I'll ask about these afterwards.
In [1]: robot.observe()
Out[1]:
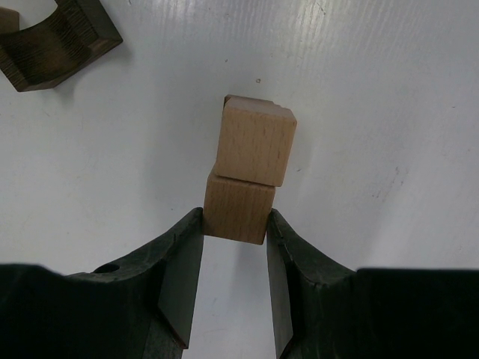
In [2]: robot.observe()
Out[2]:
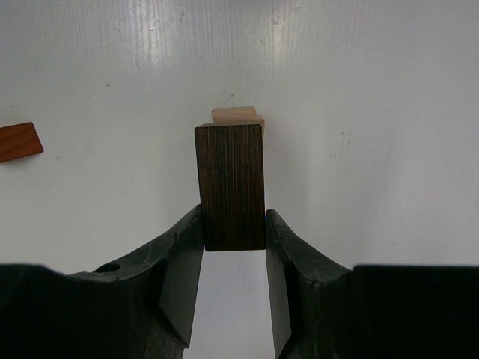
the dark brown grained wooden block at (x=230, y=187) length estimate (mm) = 60
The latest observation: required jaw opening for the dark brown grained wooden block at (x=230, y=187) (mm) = 29
